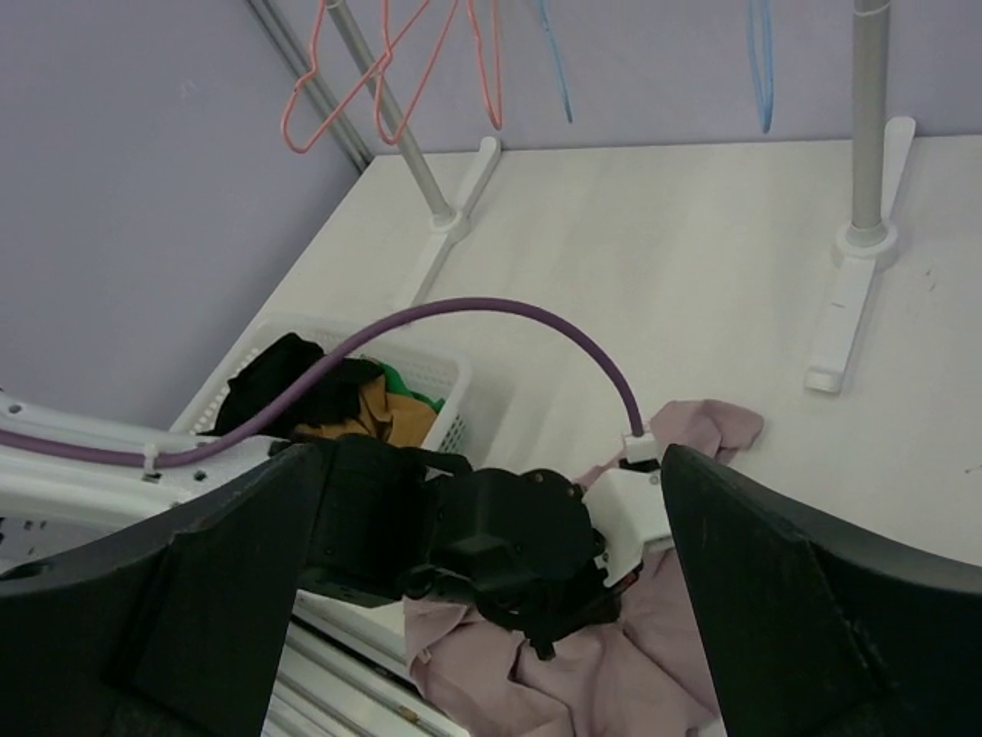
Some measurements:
Give the horizontal offset in the image from the fingertips to the tan garment near (401, 421). Answer in a sentence.
The left/right gap between the gripper fingers and the tan garment near (401, 421) measures 89mm left.

depth from camera for the tan garment near (401, 421)
Answer in a sentence.
The tan garment near (401, 421) has a depth from the camera of 578mm.

